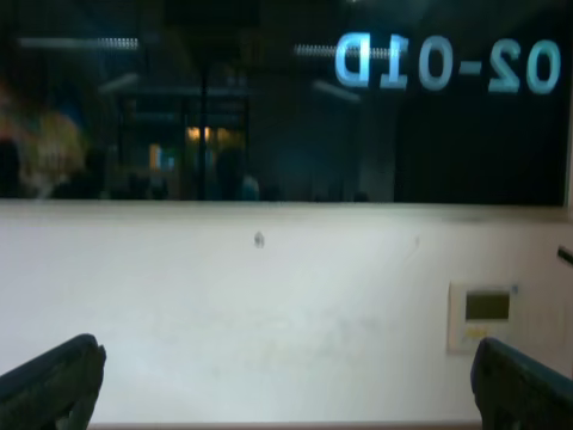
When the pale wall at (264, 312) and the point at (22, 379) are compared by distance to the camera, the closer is the point at (22, 379).
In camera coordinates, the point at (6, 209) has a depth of 25.6 in.
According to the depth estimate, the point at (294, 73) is 25.9 in from the camera.
